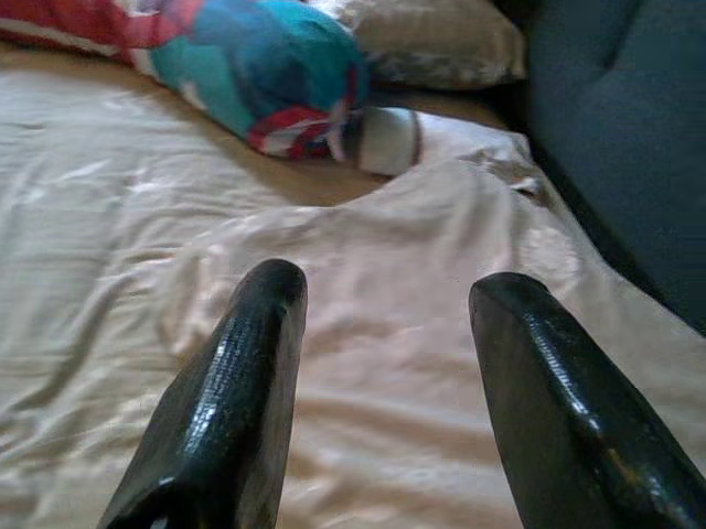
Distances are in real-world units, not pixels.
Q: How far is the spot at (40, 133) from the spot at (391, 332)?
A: 642 mm
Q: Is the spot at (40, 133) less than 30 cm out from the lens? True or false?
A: false
